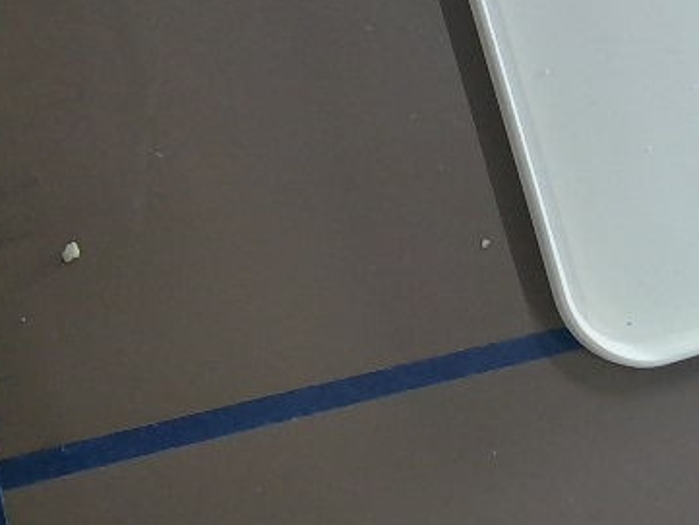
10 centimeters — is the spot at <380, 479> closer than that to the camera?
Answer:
no
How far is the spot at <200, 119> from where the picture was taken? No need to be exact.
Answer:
~33 centimeters
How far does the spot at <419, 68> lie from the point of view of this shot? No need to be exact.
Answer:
~35 centimeters
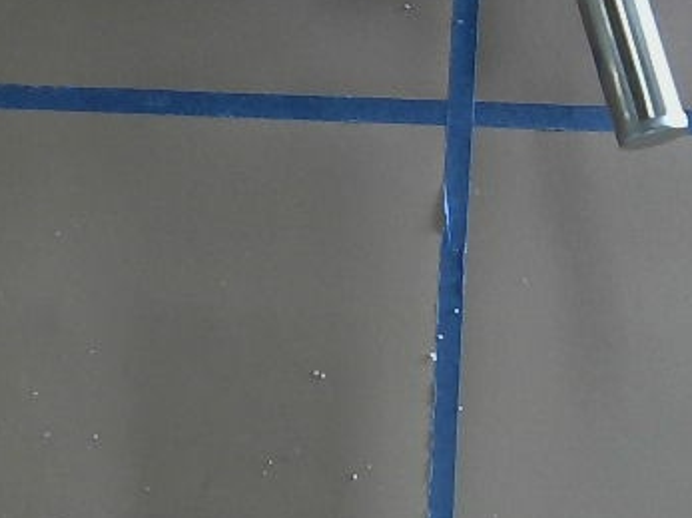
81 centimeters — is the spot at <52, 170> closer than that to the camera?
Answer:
yes
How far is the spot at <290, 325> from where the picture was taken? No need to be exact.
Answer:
~37 centimeters
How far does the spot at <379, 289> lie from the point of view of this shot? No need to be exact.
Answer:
~36 centimeters
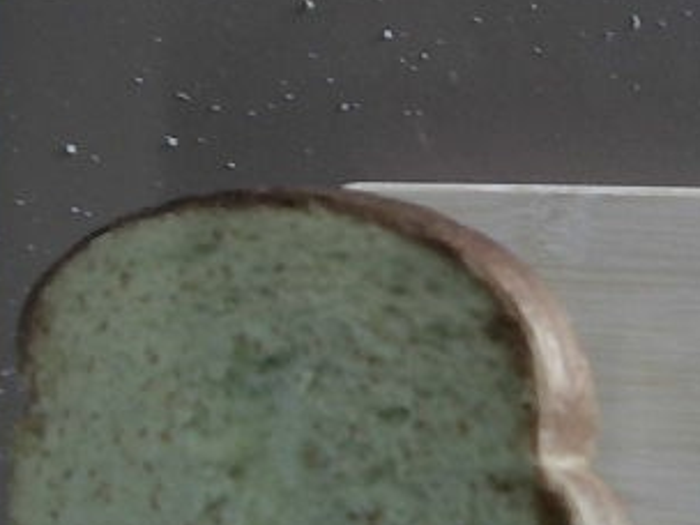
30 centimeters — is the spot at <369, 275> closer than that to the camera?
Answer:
yes
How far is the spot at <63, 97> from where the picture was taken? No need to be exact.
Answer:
~28 centimeters
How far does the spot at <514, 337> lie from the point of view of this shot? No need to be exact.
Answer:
~14 centimeters
